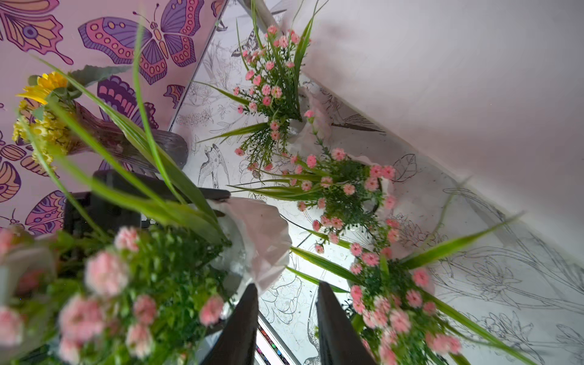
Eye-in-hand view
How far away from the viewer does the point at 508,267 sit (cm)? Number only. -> 23.2
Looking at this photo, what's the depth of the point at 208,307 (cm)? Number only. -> 9.1
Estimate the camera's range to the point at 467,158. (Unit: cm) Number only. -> 21.0
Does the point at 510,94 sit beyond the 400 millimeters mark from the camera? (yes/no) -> No
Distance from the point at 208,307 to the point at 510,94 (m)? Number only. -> 0.306
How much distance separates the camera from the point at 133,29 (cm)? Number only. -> 48.8
